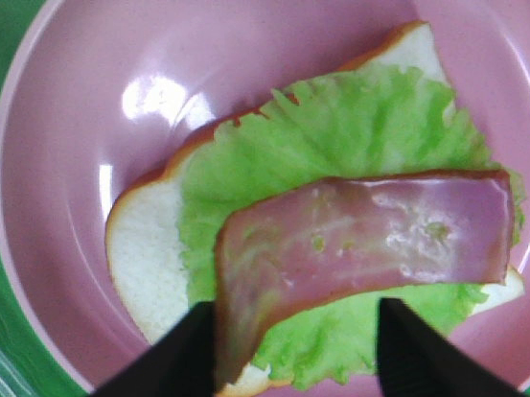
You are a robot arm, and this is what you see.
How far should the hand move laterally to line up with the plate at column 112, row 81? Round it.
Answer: 6 centimeters to the left
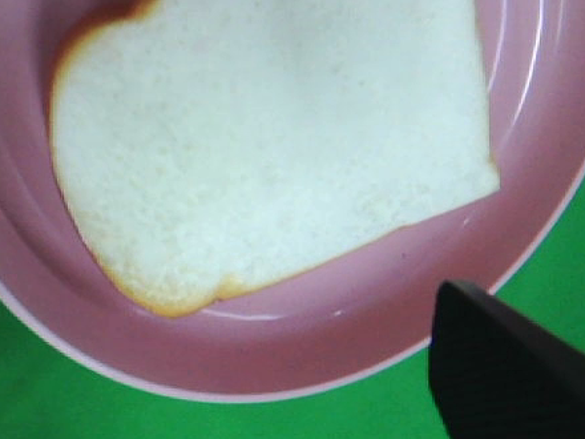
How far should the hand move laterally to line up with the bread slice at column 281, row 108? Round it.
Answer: 2 centimeters to the right
